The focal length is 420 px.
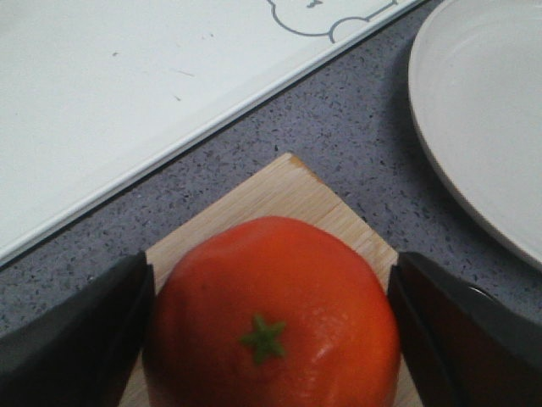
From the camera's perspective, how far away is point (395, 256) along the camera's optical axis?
15.8 centimetres

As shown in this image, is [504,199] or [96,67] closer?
[504,199]

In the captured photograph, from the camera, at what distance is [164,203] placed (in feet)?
0.59

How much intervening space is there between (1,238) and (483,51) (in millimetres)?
251

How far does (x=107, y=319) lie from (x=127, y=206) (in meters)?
0.09

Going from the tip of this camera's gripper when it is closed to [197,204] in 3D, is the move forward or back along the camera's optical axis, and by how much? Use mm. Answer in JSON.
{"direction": "forward", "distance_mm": 66}

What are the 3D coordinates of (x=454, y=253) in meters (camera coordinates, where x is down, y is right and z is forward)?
(0.029, 0.078, 0.180)

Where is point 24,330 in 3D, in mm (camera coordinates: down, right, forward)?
(26, -45, 77)

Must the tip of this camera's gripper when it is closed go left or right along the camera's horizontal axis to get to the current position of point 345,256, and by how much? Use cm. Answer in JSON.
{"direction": "right", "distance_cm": 1.9}

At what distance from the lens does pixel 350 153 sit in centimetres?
20.3

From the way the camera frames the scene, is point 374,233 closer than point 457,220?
Yes

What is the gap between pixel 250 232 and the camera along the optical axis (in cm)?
11.1

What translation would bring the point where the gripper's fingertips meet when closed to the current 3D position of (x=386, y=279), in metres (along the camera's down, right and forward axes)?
(0.001, 0.043, 0.037)

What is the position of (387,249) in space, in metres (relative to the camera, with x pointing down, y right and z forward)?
(0.024, 0.044, 0.159)

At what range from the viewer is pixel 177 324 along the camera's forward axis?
0.10 meters

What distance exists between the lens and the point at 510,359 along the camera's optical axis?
0.07 m

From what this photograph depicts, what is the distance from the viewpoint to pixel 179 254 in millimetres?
155

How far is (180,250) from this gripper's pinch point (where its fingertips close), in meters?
0.05

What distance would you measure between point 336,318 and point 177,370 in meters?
0.04

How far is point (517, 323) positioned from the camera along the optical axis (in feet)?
0.25

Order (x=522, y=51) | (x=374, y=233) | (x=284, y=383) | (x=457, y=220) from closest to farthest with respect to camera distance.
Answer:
(x=284, y=383) < (x=374, y=233) < (x=457, y=220) < (x=522, y=51)

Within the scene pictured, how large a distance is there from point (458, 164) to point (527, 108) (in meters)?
0.07

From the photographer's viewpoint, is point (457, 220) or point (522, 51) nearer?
point (457, 220)

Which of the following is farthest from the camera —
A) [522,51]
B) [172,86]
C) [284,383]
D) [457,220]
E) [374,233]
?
[522,51]

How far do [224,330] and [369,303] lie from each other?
1.32 inches

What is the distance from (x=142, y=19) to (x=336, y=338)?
206 mm

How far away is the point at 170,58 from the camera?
0.719 ft
